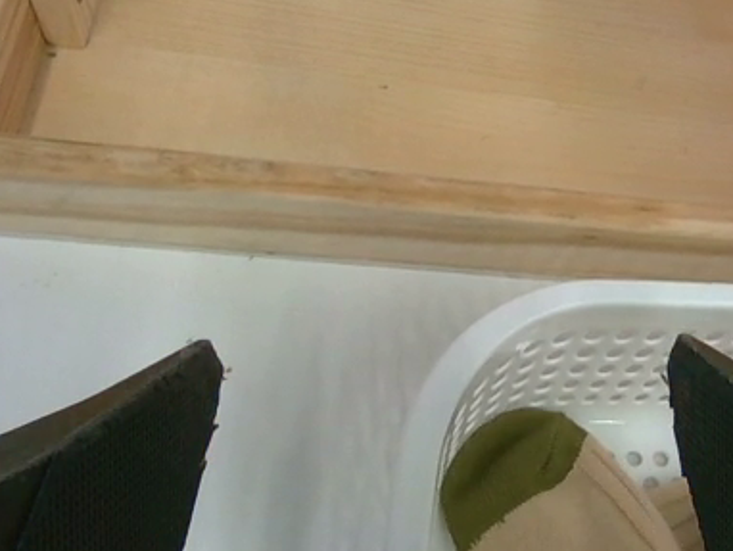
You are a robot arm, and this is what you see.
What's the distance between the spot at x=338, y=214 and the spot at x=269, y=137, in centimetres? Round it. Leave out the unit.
8

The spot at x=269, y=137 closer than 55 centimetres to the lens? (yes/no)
yes

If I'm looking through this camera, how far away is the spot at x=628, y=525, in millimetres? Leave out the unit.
251

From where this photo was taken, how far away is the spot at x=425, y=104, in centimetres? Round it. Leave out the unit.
37

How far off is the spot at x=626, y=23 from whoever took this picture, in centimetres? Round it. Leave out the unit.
41

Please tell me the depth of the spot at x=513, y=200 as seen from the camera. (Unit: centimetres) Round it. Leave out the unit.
29

